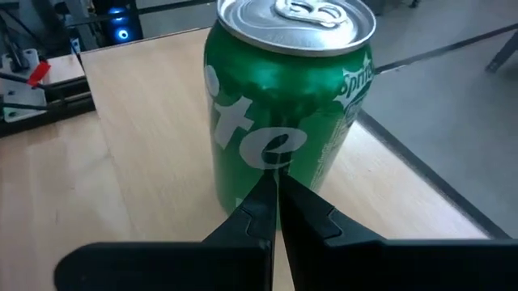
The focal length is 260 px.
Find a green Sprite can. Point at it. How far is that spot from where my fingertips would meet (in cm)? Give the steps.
Where the fingertips would meet: at (282, 187), depth ≈ 10.9 cm
Green Sprite can: at (290, 72), depth ≈ 9.1 cm
Forward = object depth - fingertip depth = 9.1 - 10.9 = -1.8 cm
Right of the fingertips ≈ 0.1 cm
Down from the fingertips ≈ -4.3 cm
Total distance = sqrt(forward^2 + right^2 + down^2) = sqrt((-1.8)^2 + 0.1^2 + (-4.3)^2) = 4.7 cm
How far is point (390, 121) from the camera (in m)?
1.674
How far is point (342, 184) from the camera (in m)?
0.189
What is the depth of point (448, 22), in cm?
265.5
